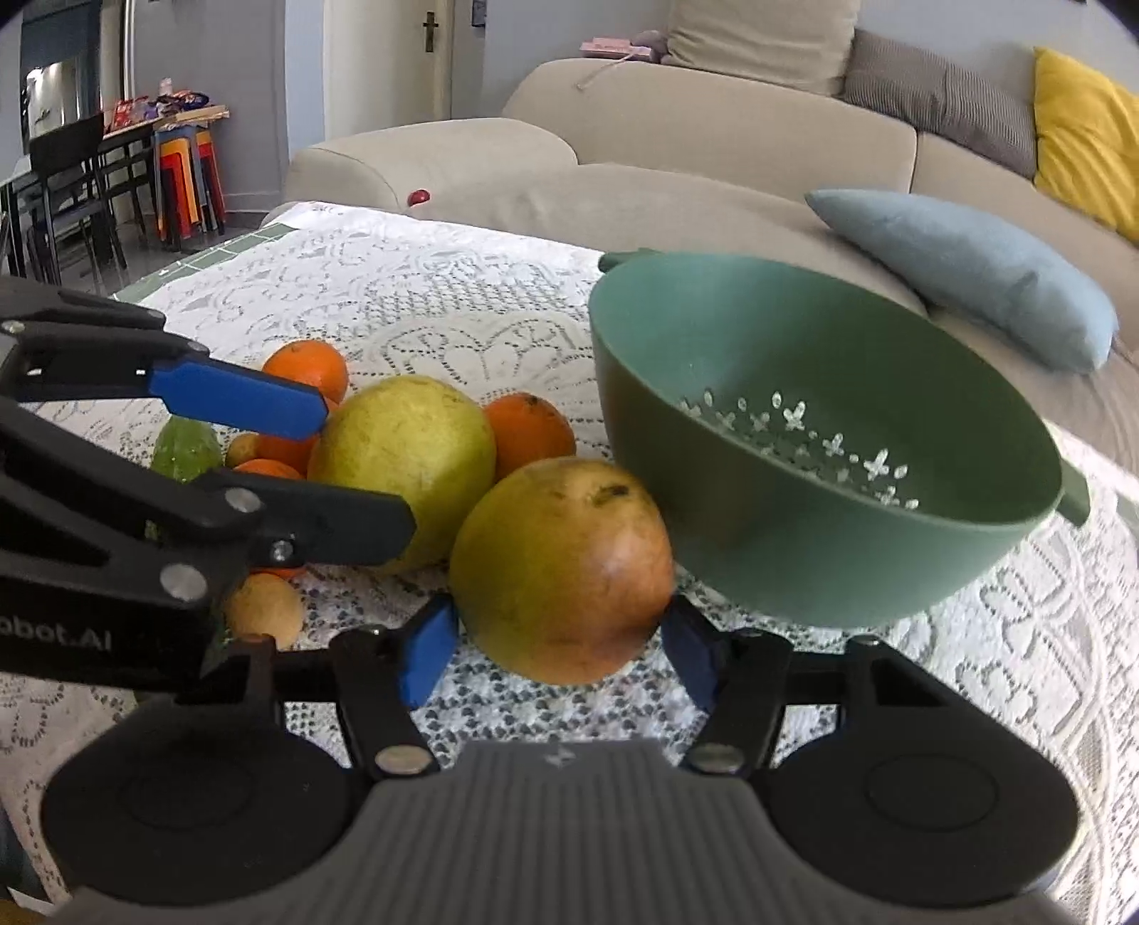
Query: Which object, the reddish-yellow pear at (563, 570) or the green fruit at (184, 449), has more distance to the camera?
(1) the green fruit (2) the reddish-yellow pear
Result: 1
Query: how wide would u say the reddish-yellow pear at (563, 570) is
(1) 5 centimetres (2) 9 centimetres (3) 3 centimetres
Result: 1
